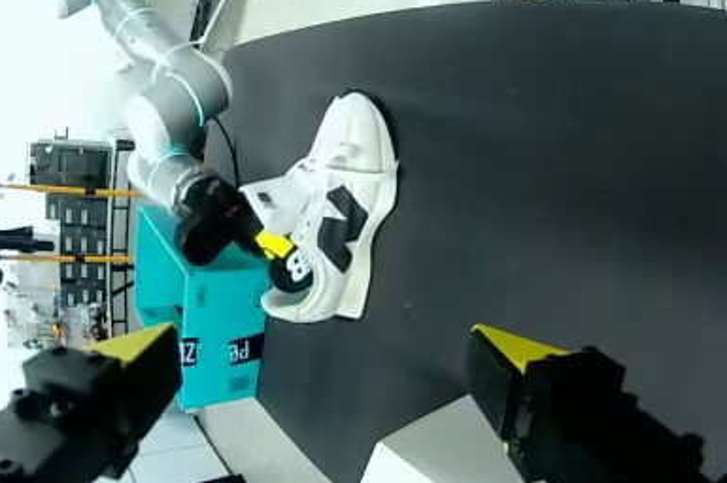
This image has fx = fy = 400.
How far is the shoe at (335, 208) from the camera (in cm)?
45.6
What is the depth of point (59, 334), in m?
2.92
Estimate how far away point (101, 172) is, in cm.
259.6
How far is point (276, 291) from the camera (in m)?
0.49
